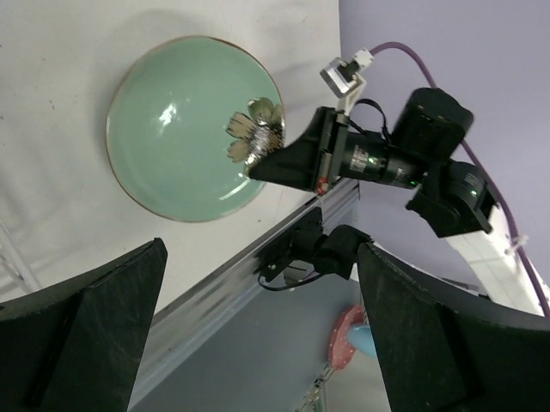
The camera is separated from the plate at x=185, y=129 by 38 centimetres.
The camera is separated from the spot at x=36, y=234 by 33 centimetres.
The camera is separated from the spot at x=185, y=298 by 49 centimetres.
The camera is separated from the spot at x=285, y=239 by 64 centimetres.
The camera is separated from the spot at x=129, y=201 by 40 centimetres.
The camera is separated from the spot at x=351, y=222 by 89 centimetres.
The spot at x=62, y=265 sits 35 centimetres from the camera.
